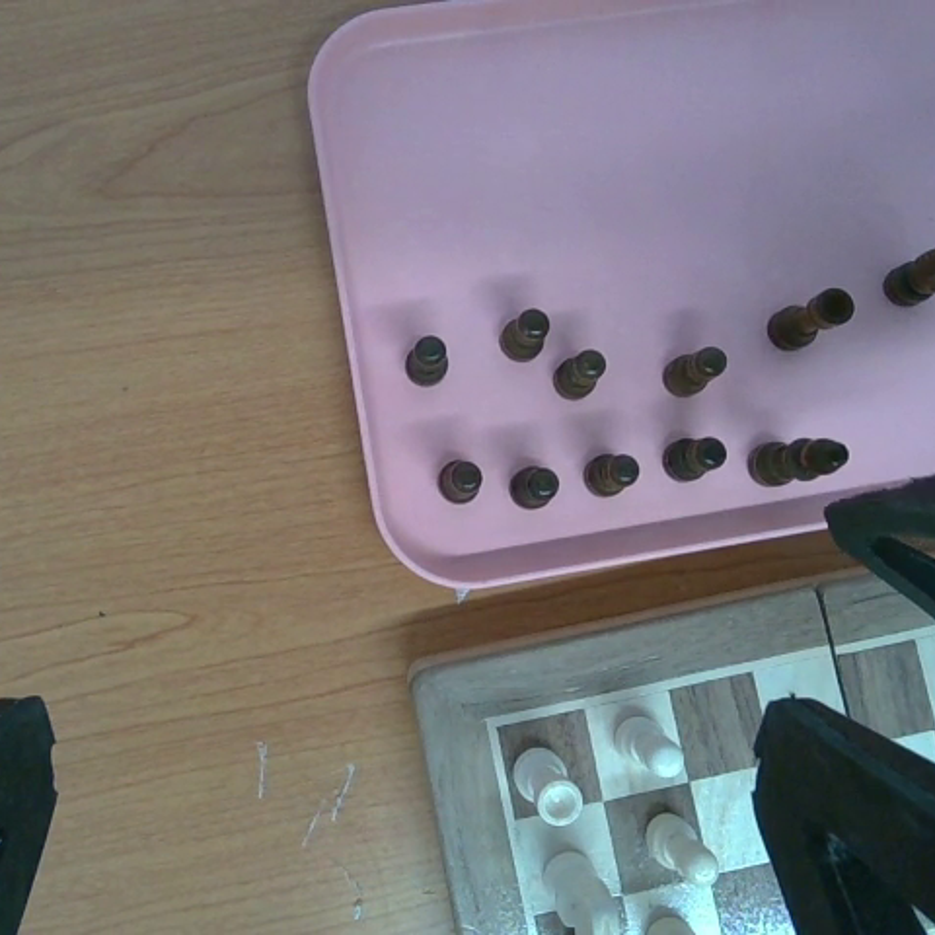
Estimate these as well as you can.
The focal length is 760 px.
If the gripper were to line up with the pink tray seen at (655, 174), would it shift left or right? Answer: Right.
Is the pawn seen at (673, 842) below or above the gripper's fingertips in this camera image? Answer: Below.
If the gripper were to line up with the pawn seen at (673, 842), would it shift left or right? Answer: Right.
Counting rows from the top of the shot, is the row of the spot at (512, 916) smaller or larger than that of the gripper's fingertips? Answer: Larger.
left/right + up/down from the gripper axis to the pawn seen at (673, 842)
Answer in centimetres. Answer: Right: 8.5 cm, down: 13.6 cm.
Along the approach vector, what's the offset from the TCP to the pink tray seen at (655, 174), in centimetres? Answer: 24.6 cm.
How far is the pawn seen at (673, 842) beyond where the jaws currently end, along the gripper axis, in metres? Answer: 0.097 m.
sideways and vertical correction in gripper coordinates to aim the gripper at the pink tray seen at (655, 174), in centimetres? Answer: Right: 9.8 cm, up: 5.2 cm.
